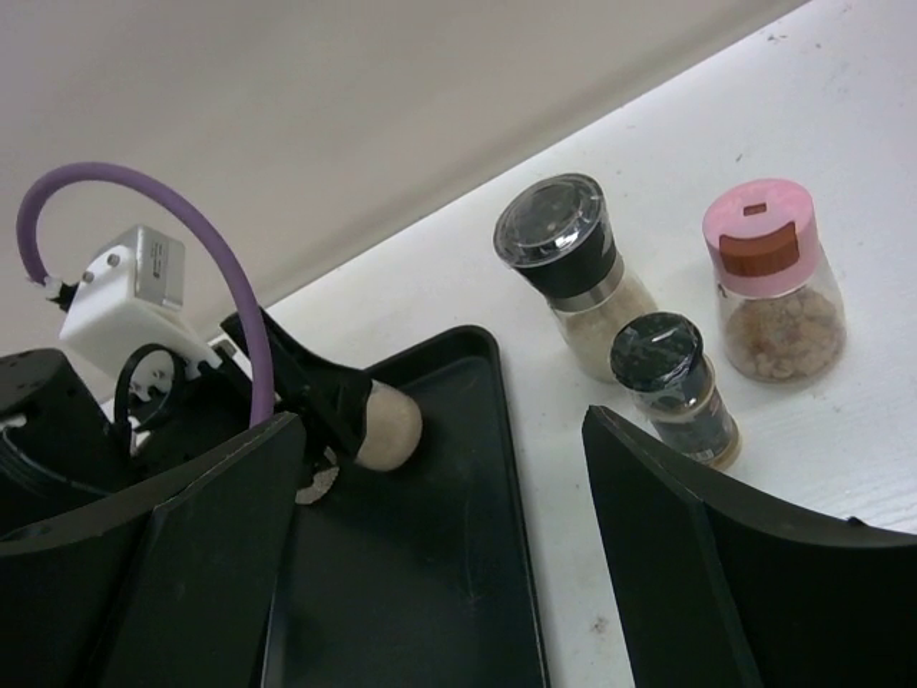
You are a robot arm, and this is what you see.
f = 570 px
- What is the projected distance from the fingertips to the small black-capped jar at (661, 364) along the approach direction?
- about 7.0 centimeters
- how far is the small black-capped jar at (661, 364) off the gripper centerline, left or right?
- 9.2 centimeters to the right
